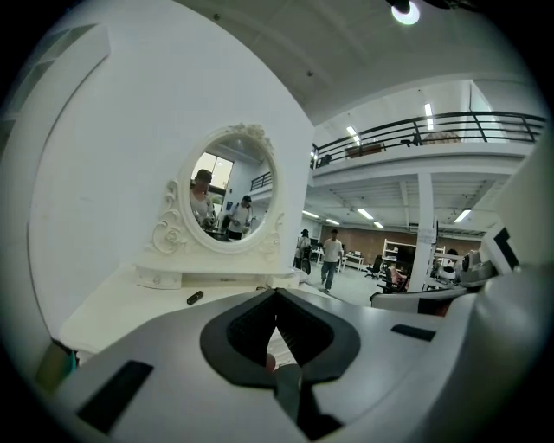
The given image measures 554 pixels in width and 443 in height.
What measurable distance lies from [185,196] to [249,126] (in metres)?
0.492

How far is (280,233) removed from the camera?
2.644ft

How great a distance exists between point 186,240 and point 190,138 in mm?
469

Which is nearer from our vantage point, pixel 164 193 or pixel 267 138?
pixel 164 193

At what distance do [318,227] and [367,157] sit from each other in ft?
10.884

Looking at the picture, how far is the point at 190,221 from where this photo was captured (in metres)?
0.511

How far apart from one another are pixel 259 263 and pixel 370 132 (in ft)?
12.334

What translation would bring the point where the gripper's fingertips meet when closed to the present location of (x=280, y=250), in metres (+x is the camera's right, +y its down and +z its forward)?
(0.018, 0.117, 0.693)

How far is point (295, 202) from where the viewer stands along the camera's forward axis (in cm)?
91.4

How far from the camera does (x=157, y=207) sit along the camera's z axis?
43.5 centimetres

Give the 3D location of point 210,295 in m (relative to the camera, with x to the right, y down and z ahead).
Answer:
(-0.251, 0.280, 0.440)

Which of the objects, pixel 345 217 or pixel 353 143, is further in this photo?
pixel 345 217

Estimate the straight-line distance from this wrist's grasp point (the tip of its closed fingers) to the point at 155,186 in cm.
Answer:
63.1

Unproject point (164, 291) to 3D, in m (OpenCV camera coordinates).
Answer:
(-0.399, 0.245, 0.357)

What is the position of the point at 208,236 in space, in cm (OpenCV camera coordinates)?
(-30.7, 6.2, 55.8)

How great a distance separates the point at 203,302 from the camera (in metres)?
0.383

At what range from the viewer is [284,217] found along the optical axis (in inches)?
32.10

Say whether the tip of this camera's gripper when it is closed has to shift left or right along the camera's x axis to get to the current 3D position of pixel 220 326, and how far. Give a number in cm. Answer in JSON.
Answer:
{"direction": "left", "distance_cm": 3.4}

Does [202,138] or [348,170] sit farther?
[348,170]

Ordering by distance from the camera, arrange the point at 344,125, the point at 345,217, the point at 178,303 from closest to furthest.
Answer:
1. the point at 178,303
2. the point at 344,125
3. the point at 345,217

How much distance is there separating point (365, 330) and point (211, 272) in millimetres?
541

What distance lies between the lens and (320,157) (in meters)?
3.495

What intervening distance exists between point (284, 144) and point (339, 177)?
236.0cm

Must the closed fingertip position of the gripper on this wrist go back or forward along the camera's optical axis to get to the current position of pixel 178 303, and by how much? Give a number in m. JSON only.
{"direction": "forward", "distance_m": 0.219}

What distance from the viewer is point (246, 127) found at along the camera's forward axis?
0.603 m

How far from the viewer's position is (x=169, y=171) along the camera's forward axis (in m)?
0.448

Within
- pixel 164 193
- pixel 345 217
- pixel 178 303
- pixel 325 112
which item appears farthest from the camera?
pixel 345 217
